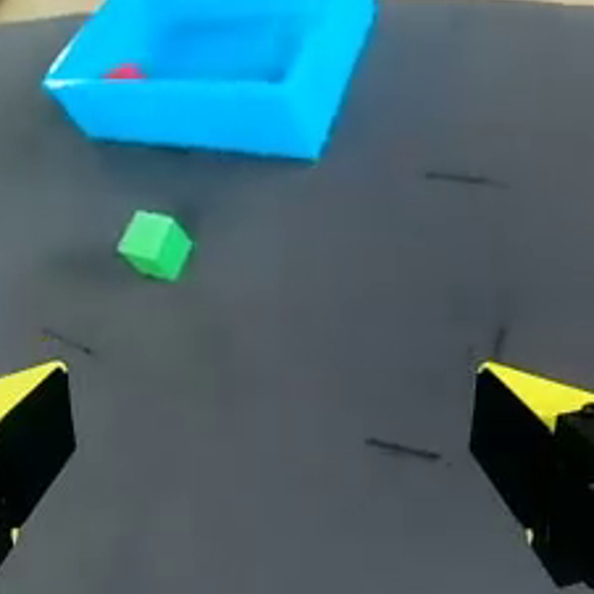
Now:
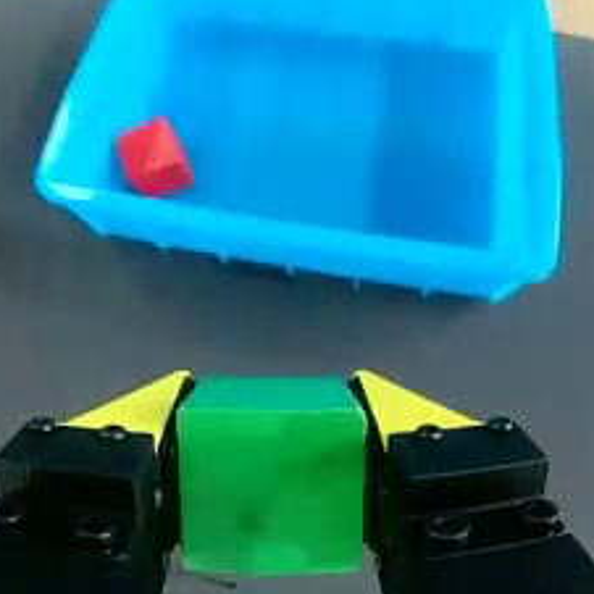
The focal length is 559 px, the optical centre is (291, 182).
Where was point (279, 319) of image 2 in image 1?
[178, 183]
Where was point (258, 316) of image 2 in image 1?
[166, 183]
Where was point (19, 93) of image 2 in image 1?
hidden
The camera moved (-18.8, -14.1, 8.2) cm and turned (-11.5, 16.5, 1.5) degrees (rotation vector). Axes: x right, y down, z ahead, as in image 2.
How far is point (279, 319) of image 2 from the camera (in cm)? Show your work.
In image 1: (178, 183)
Lens distortion: small
With the camera's turn undone = (178, 183) rotated by (11.5, -16.5, -1.5) degrees = (-12, 68)
Parallax in x = -12 - 279 = -291 px
Pixels from centre = -12 - 291 = -303 px
Depth = (focal length × move right - pixels from centre × move ahead) / parallax = (559 × (-18.8) - (-303) × 8.2) / (-291) = (-10509.2 - (-2484.6)) / (-291) = -8024.6 / (-291) = 27.6 cm
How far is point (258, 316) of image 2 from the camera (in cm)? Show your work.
In image 1: (166, 183)
Lens distortion: small
With the camera's turn undone = (166, 183) rotated by (11.5, -16.5, -1.5) degrees = (-27, 68)
Parallax in x = -27 - 258 = -285 px
Pixels from centre = -27 - 291 = -318 px
Depth = (focal length × move right - pixels from centre × move ahead) / parallax = (559 × (-18.8) - (-318) × 8.2) / (-285) = (-10509.2 - (-2607.6)) / (-285) = -7901.6 / (-285) = 27.7 cm
